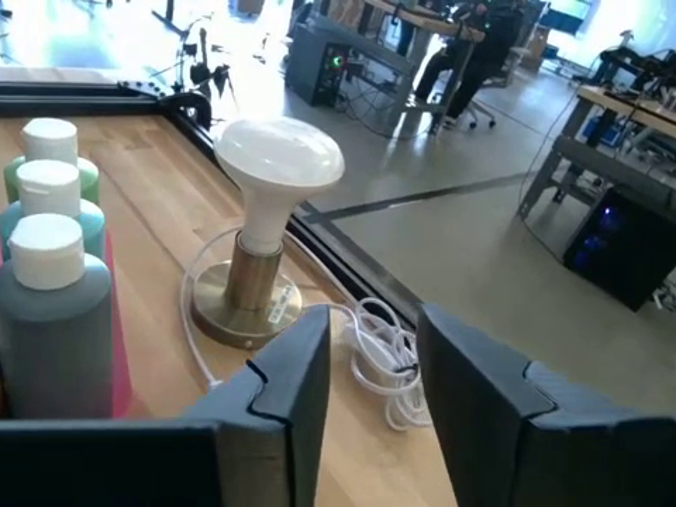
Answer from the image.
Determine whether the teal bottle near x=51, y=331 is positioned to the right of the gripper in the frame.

No

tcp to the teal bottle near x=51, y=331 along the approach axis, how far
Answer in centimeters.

Approximately 7.0 centimeters

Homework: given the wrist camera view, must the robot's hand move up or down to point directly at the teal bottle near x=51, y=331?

Down

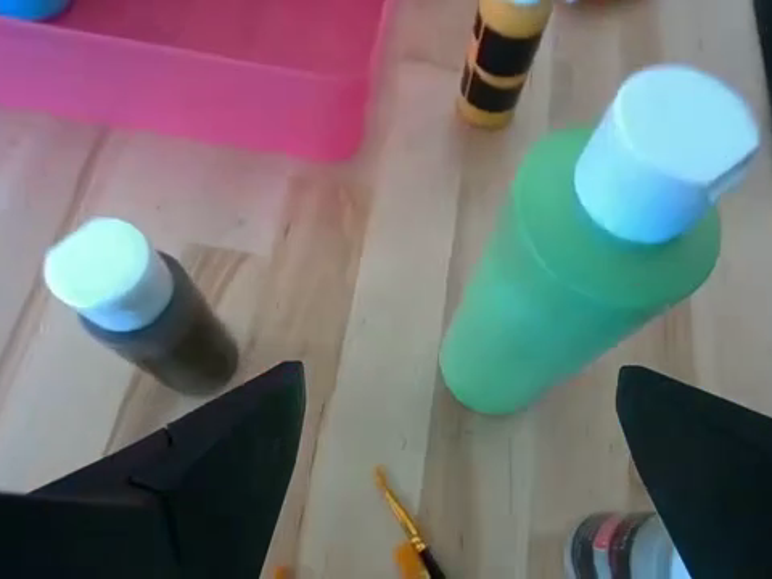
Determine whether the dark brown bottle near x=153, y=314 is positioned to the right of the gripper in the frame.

No

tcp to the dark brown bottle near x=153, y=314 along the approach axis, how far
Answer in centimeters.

Approximately 4.4 centimeters

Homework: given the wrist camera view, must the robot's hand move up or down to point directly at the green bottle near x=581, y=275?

Up

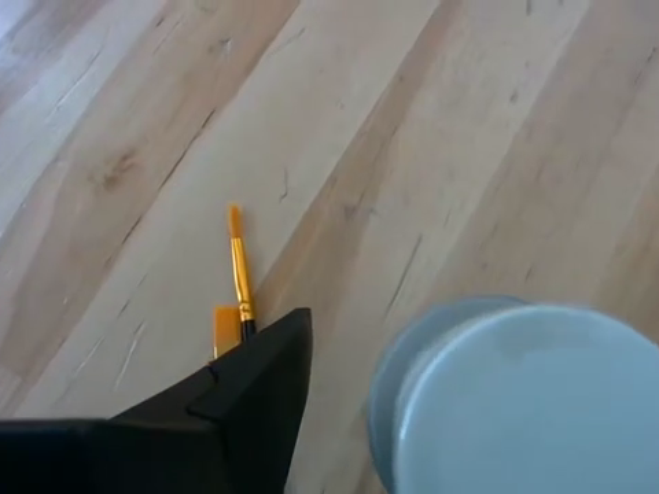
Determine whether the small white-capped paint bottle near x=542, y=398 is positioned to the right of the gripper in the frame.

Yes

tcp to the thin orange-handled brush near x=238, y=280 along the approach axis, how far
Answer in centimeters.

Approximately 2.8 centimeters

